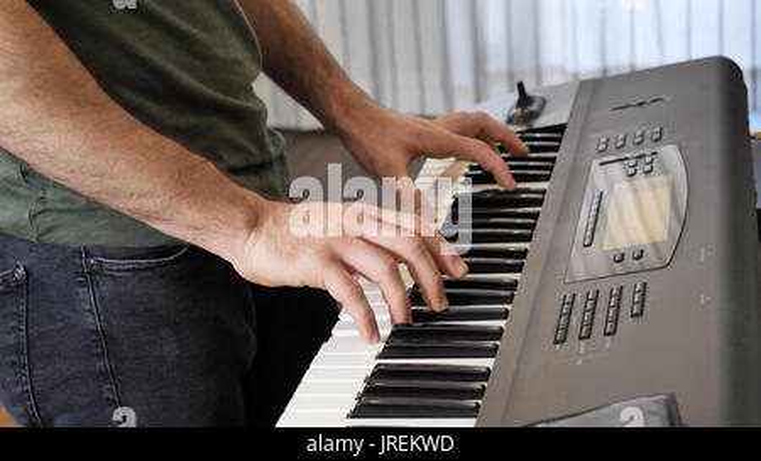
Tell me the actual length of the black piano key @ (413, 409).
about 8.6 centimetres
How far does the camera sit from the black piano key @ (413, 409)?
about 111.2 centimetres
